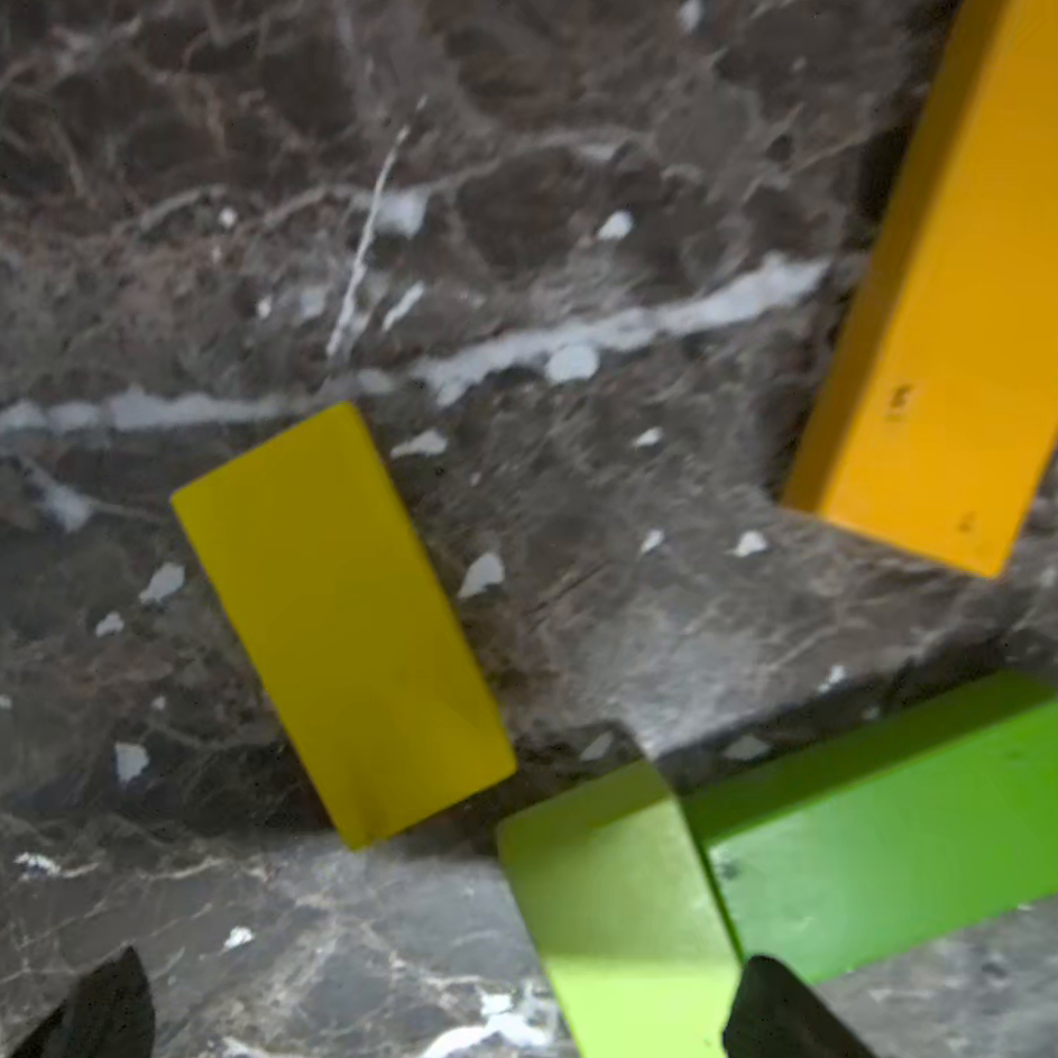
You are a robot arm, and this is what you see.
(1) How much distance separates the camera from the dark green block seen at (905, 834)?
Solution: 12 cm
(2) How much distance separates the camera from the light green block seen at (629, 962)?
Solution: 12 cm
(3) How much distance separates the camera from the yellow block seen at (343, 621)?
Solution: 12 cm
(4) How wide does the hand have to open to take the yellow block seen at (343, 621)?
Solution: 3 cm
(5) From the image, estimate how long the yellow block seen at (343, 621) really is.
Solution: 6 cm
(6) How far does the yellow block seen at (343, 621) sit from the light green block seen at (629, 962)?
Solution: 7 cm
